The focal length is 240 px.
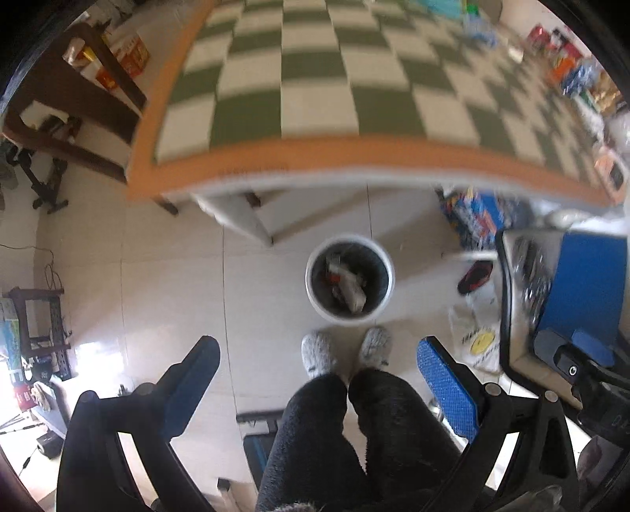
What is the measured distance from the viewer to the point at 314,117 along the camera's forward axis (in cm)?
19.8

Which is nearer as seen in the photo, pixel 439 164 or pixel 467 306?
pixel 439 164

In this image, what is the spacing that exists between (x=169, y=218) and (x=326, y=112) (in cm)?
98.9

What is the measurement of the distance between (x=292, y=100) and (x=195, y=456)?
1.404 meters

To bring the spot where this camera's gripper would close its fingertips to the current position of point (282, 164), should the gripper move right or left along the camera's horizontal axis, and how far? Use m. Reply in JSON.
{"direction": "left", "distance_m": 0.029}

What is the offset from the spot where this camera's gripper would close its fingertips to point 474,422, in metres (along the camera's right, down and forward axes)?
(0.052, 0.016, -0.076)

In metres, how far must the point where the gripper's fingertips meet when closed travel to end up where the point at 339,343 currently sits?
0.815

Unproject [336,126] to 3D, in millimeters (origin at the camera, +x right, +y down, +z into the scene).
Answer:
(17, -132, 197)

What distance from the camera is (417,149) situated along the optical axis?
0.197 metres

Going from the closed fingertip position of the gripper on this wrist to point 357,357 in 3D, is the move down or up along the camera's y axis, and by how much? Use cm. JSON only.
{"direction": "down", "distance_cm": 30.5}

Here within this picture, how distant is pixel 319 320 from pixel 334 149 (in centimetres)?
77.4

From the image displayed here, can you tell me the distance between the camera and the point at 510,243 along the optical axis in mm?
498

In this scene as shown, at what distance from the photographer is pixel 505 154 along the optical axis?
0.200 metres

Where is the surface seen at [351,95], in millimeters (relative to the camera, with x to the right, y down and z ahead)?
(35, -177, 201)

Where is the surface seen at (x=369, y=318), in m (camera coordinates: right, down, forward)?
(0.142, 0.138, 0.638)

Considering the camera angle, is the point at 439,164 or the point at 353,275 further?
the point at 353,275

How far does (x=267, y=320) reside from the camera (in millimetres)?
901

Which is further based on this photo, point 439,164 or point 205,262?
point 205,262

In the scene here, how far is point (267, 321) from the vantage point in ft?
2.955

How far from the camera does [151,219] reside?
920 mm

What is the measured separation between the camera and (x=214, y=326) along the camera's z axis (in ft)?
2.929

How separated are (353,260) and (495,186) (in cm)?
59.8

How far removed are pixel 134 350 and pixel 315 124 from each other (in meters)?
1.226

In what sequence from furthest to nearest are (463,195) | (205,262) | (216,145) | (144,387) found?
(205,262) → (463,195) → (216,145) → (144,387)

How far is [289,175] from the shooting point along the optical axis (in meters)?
0.199

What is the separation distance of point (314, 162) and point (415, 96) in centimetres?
15.0

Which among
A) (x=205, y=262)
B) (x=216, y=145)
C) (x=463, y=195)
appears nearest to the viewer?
(x=216, y=145)
